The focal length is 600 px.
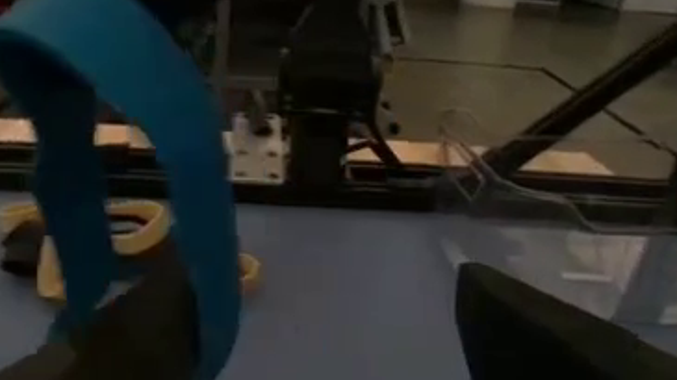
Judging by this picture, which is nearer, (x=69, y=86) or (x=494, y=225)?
(x=69, y=86)

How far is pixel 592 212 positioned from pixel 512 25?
4.966 m

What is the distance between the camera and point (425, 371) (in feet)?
1.240

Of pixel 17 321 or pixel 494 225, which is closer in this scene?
pixel 17 321

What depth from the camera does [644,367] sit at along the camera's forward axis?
0.235 feet

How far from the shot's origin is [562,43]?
4792 mm

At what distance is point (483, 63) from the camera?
4.014 meters

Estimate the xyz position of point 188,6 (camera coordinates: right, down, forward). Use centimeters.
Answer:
(-2.9, -3.5, 11.1)

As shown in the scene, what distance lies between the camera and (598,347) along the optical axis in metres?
0.076

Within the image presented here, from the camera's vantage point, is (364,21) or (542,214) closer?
(364,21)

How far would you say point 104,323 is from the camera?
0.248ft

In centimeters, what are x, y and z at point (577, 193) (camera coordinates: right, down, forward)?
(23.6, 0.4, 62.2)

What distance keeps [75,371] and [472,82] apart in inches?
153.31

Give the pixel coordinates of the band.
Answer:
[127,128]

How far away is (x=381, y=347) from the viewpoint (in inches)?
15.45

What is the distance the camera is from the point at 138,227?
43.4 centimetres

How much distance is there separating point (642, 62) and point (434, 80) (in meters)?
3.291

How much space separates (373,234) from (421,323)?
0.119 metres
